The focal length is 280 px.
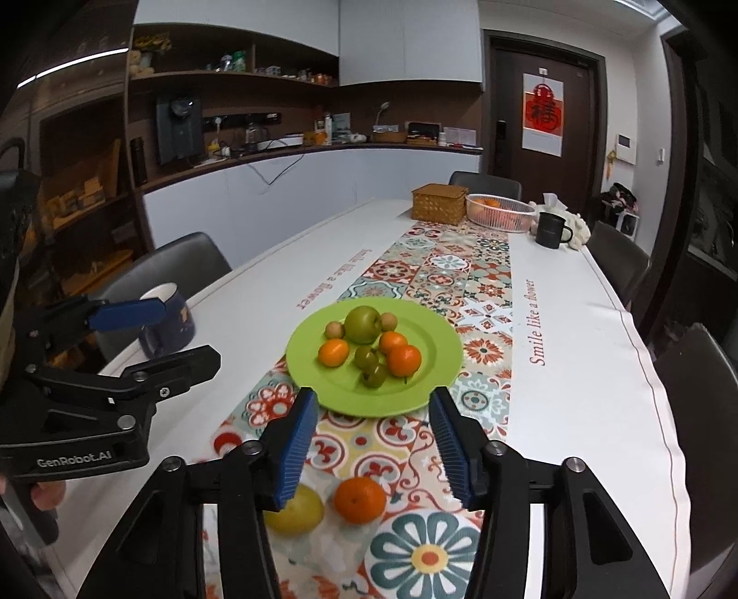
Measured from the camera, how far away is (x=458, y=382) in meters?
0.324

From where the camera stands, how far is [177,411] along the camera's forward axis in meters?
0.278

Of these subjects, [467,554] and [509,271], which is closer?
[467,554]

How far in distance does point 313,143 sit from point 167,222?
1.174 meters

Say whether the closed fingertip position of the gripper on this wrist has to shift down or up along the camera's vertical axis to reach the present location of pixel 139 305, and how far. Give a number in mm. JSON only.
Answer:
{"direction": "up", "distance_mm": 44}

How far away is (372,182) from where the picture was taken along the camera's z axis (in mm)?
1920

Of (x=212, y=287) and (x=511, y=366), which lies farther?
(x=212, y=287)

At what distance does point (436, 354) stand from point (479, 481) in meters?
0.284

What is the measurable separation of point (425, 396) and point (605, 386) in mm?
273

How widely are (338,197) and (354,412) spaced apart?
178.0 cm

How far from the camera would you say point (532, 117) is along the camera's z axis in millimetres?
1534

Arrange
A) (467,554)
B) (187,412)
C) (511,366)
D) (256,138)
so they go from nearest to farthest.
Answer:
1. (467,554)
2. (187,412)
3. (511,366)
4. (256,138)

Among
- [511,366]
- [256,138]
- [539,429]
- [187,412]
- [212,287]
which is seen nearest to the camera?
[539,429]

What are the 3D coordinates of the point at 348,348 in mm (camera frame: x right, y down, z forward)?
(-30, 37, 334)

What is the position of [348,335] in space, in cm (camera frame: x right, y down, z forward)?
(-3.2, 2.4, 36.6)

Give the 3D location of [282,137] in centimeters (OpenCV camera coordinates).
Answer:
(-48.5, -96.0, 124.3)

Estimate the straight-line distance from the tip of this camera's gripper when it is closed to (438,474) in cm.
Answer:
15.9

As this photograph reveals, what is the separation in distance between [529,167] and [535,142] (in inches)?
8.98

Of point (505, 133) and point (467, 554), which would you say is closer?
point (467, 554)

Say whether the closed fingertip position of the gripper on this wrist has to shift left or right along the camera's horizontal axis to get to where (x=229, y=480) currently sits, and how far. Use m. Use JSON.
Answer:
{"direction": "left", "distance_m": 0.039}

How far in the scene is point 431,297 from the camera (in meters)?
0.483

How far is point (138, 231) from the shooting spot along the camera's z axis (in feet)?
2.613

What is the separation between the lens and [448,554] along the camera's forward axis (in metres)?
0.163

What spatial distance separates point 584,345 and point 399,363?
318 millimetres

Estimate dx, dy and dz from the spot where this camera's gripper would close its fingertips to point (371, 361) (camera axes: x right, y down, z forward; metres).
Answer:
(-0.003, 0.013, 0.192)

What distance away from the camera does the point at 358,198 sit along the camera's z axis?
2.019 m

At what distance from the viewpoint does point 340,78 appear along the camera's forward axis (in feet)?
4.985
